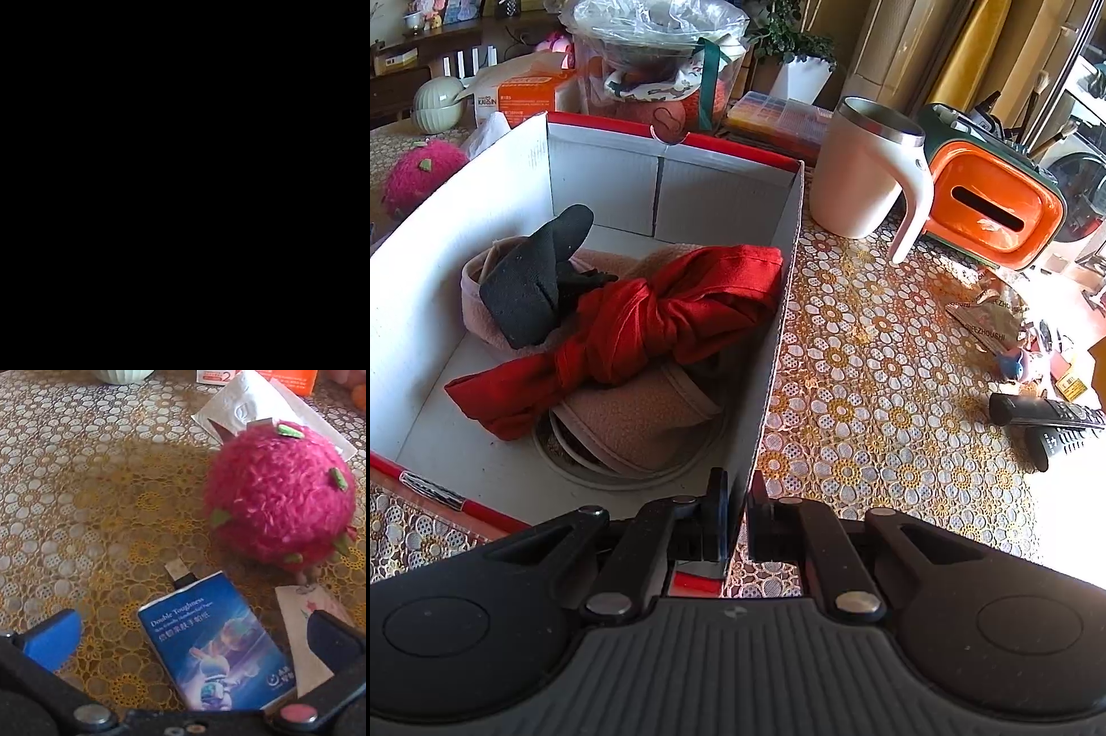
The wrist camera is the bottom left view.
[INFO] width across the pink plush ball located at (279, 492): 0.095 meters
